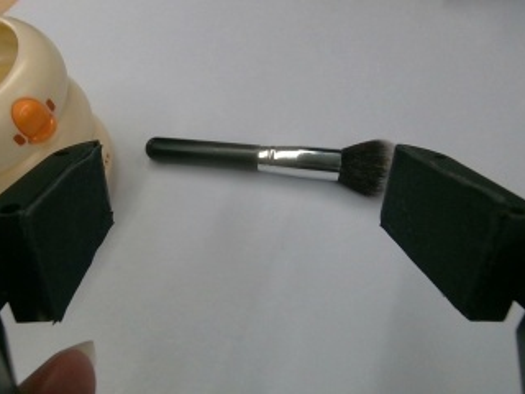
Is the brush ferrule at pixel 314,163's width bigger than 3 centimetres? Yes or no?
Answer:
no
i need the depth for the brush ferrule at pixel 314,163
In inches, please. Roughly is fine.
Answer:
about 9 inches
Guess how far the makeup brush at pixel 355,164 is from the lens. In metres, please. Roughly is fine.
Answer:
about 0.21 metres
